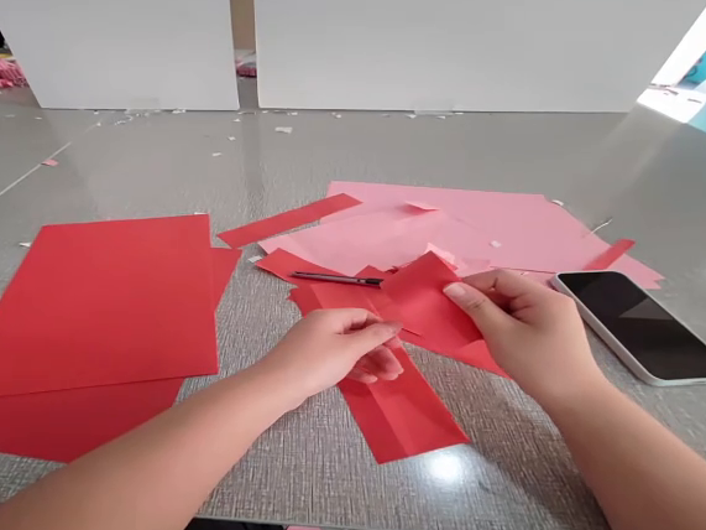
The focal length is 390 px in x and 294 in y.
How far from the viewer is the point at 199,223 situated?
474 millimetres

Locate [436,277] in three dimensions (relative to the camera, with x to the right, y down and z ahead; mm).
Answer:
(55, 12, 280)

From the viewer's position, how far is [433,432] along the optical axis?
11.25 inches

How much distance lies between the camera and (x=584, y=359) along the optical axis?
246 millimetres

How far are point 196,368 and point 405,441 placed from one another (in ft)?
0.567

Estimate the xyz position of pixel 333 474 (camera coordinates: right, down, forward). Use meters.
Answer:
(-0.013, 0.183, 0.248)

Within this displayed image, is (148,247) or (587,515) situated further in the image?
(148,247)

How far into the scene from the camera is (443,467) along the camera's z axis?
266mm

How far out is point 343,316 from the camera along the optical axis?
0.275 metres

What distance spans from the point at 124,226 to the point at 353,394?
0.382m

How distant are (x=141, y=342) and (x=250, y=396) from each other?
15.9cm

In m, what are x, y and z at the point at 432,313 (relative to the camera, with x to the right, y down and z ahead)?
(0.051, 0.043, 0.272)

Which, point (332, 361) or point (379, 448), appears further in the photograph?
point (379, 448)

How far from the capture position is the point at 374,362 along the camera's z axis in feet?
0.943

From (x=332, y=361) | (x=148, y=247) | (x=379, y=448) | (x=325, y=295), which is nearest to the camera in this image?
(x=332, y=361)

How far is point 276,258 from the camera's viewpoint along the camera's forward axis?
42.6cm

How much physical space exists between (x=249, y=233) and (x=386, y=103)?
0.601 meters

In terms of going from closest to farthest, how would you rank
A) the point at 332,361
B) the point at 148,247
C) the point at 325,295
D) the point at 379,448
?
the point at 332,361, the point at 379,448, the point at 325,295, the point at 148,247

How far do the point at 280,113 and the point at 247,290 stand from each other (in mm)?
687

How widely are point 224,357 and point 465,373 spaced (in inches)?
7.86

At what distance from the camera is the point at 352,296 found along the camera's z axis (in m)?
0.386

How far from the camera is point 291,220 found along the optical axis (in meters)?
0.495

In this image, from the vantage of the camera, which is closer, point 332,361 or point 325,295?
point 332,361
